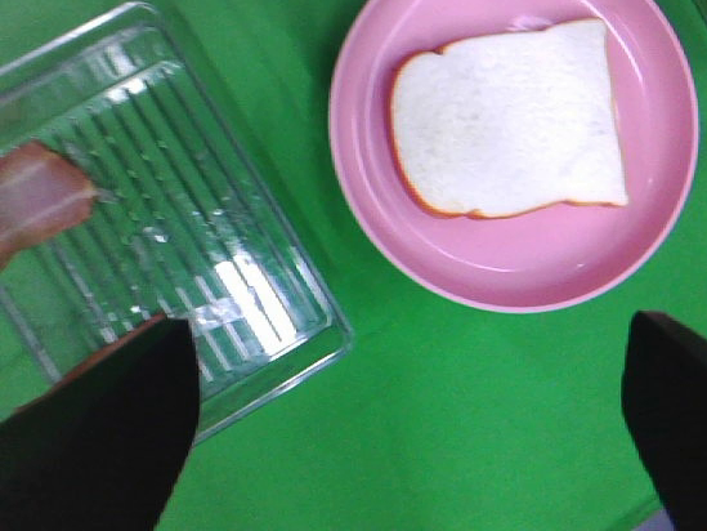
Project the fingertip-to-bacon strip @ 47,195 vector onto the approach axis: how long is it? About 0.216 m
What lateral offset separates the top bread slice @ 502,119 from the gripper's fingertips? 0.055 m right
What direction, left or right, puts the gripper in line with the bacon strip @ 47,195? Left
Compute the distance along the gripper's forward axis from the finger tips to the top bread slice @ 502,119. About 0.242 m
